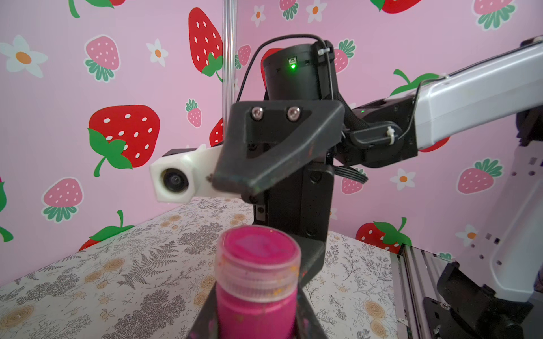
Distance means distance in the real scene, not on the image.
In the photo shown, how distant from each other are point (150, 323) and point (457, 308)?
541 millimetres

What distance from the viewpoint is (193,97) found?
0.698m

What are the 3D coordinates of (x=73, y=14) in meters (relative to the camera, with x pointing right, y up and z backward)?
(-0.407, 0.323, -0.404)

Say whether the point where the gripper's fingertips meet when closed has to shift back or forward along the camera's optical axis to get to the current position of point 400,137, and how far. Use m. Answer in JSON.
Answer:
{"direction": "forward", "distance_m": 0.078}

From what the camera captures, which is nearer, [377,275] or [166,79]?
[377,275]

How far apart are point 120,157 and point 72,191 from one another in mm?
129

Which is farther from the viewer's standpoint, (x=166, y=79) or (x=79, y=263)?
(x=166, y=79)

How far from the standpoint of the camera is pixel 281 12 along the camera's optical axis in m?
0.626

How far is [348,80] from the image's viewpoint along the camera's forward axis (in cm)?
57.9

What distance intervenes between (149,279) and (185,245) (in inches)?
4.85

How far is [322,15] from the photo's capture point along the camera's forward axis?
0.570 m

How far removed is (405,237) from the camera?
24.12 inches

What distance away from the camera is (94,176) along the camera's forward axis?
49.8 centimetres

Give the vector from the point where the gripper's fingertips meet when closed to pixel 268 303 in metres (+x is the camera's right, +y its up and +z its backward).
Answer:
(0.001, 0.009, 0.030)

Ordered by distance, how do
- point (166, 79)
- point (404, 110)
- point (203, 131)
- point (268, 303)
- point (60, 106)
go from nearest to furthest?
point (268, 303)
point (404, 110)
point (60, 106)
point (166, 79)
point (203, 131)

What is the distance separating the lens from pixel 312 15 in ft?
1.914

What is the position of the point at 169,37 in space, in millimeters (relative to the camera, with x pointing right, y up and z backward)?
(-292, 396, -578)

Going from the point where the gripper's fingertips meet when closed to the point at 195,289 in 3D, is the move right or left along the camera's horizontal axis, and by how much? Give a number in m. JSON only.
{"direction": "left", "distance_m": 0.156}

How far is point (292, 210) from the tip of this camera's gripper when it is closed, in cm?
6.1

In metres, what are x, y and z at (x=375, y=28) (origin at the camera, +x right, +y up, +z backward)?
(0.302, 0.375, -0.516)

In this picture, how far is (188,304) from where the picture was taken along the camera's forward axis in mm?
393

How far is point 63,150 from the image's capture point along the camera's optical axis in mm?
437

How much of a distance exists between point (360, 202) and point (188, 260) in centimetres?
56.7

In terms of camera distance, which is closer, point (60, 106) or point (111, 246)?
point (60, 106)

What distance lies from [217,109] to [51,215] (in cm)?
58.5

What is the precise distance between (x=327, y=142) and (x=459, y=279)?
415mm

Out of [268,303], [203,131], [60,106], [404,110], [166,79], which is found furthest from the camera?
[203,131]
